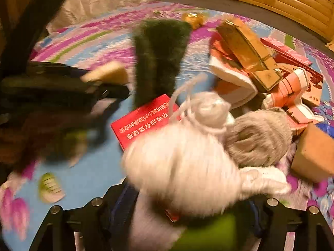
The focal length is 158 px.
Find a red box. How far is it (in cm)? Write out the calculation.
Position in the image: (144, 121)
Edge pixels: (116, 137), (168, 106)
Size in the image = sqrt((168 - 116)^2 + (137 - 106)^2) = 61 px
Actual size: about 4.7 cm
Depth = focal length * actual size / size in the image = 158 * 4.7 / 61 = 12.2 cm
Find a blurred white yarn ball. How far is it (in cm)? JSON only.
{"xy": [185, 167], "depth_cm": 7.5}
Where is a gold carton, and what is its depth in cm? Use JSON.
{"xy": [249, 57], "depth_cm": 13.3}
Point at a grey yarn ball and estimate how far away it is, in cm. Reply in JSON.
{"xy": [258, 136], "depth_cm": 9.6}
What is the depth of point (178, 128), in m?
0.089
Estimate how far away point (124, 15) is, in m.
0.516
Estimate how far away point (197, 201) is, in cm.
7.4
